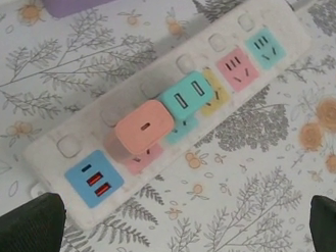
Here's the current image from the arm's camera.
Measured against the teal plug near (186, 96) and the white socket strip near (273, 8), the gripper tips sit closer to the teal plug.
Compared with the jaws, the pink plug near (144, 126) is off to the left.
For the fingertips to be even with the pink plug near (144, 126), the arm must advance 115 mm.
